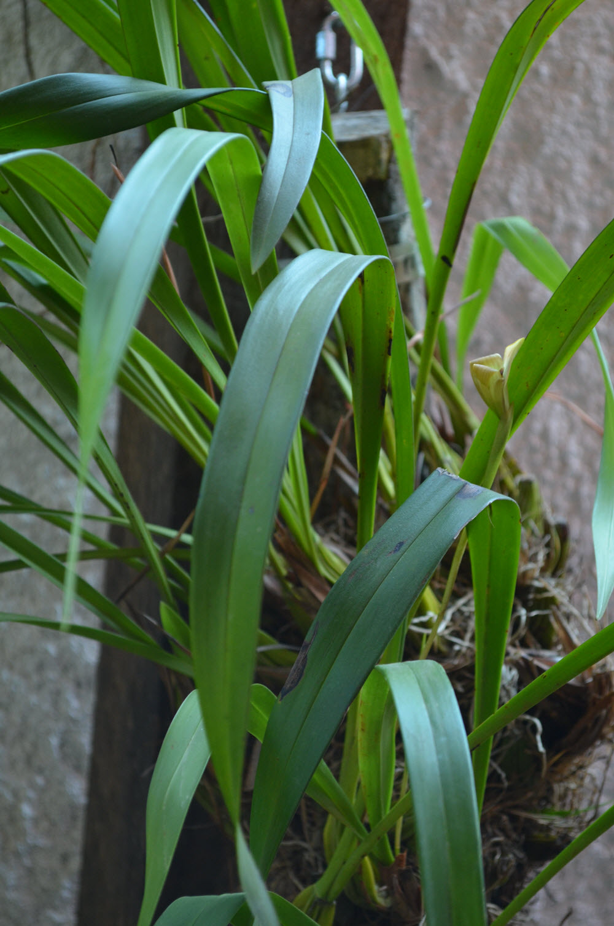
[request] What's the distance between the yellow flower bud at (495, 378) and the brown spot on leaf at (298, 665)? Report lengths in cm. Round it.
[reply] 18 centimeters
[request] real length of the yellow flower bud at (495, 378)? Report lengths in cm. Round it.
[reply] 4 centimeters
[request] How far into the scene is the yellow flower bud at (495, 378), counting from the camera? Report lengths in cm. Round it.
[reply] 46 centimeters
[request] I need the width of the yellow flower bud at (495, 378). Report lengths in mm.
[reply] 19 millimeters
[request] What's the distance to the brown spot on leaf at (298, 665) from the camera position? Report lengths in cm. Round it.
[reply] 43 centimeters
